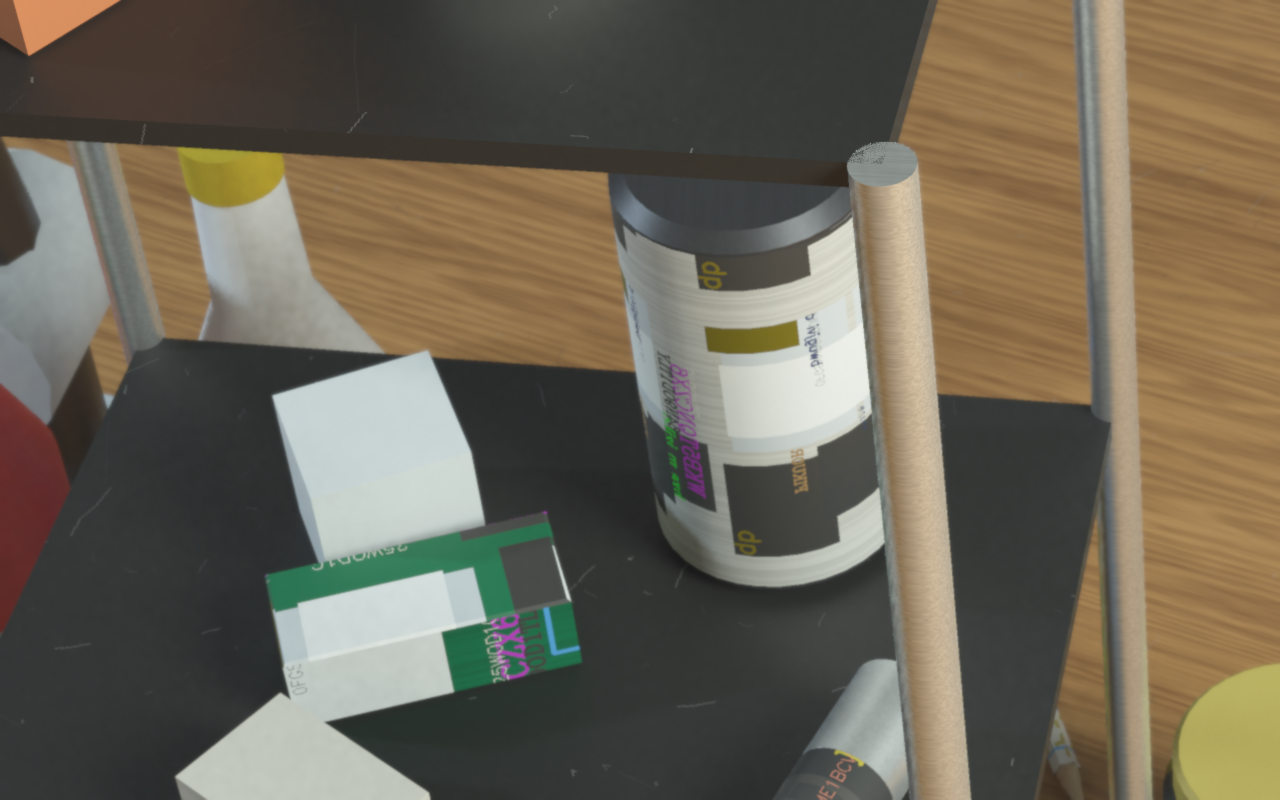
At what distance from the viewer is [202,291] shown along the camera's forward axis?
5.154ft

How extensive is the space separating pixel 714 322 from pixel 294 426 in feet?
0.430

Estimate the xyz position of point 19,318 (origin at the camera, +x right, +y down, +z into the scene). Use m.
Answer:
(-0.215, -0.028, 1.345)

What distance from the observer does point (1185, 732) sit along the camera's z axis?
1190mm

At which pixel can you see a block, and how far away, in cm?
(378, 459), 100.0 cm

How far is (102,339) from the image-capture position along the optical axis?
155.6 cm

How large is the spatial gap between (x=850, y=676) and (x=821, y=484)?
4.9cm

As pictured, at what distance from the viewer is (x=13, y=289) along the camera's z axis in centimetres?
134.9

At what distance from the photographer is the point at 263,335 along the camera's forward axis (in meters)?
1.185

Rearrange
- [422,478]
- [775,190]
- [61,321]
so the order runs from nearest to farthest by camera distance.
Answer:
[775,190]
[422,478]
[61,321]

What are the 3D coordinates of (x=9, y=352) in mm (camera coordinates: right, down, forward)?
(-218, -16, 1346)

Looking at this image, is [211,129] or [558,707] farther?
[558,707]

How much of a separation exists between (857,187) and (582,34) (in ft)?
0.232

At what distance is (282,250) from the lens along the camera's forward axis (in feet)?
3.840

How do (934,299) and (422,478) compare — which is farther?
(934,299)

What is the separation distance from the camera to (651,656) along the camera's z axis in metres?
0.997

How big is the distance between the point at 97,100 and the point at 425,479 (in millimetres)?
281

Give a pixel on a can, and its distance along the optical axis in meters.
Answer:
(751, 374), 0.954 meters

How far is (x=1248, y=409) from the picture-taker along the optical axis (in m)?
1.451
